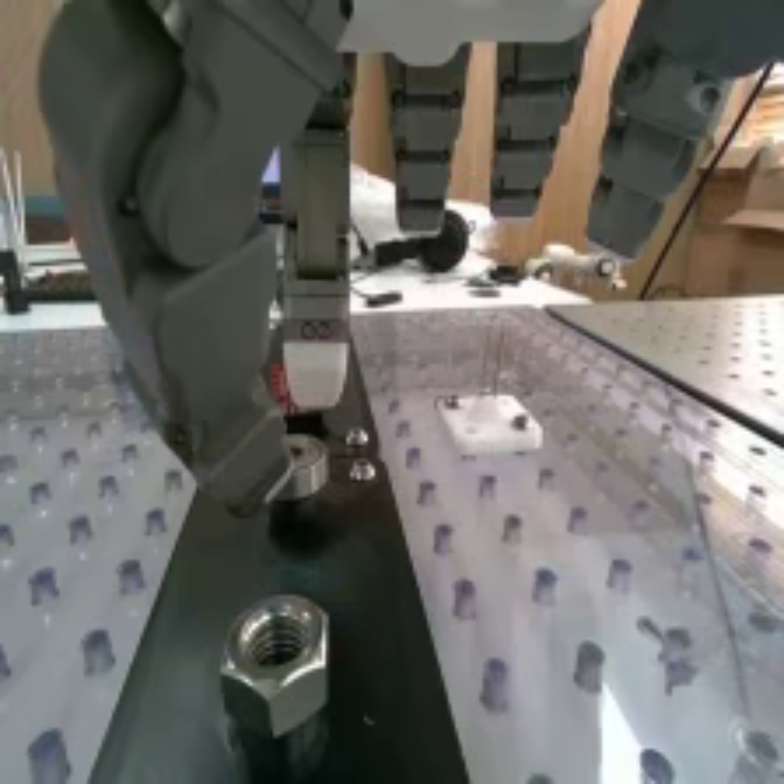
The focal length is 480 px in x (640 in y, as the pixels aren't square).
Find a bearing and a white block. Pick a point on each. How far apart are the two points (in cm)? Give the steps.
Bearing: at (306, 467), depth ≈ 14.4 cm
White block: at (491, 425), depth ≈ 21.2 cm
Offset across the image ≈ 6.9 cm
Depth offset = 21.2 − 14.4 = 6.8 cm
Distance = √(offset across the image² + depth offset²) = √(6.9² + 6.8²) = 9.7 cm
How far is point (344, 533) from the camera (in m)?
0.146
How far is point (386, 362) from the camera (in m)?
0.307
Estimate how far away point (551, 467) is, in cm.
19.6
